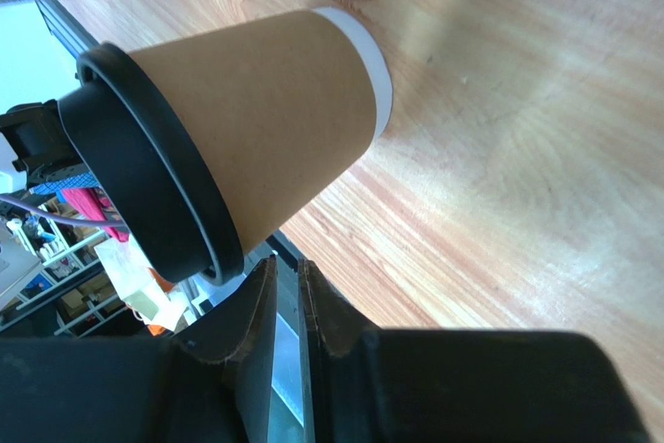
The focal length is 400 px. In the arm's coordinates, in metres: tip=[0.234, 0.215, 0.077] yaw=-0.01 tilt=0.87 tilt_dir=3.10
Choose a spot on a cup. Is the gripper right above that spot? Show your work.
Cup: at (277, 111)
Where the gripper would land: (402, 183)
Error right in the image: about -0.015 m
Error up in the image: about 0.056 m
Image right, in the arm's axes = (cos(yaw), sin(yaw)) = (cos(-0.01), sin(-0.01)) = (1.000, -0.010)
Image up, in the arm's axes = (-sin(yaw), cos(yaw)) = (0.010, 1.000)
Move = error right * image right + error up * image up = -0.015 * (1.000, -0.010) + 0.056 * (0.010, 1.000) = (-0.014, 0.056) m
Goal = tip + move = (0.234, 0.215) + (-0.014, 0.056) = (0.220, 0.271) m
Distance to move = sqrt((-0.014)^2 + 0.056^2) = 0.058 m
Lined up (within 0.02 m)? 0.058 >= 0.02, so no
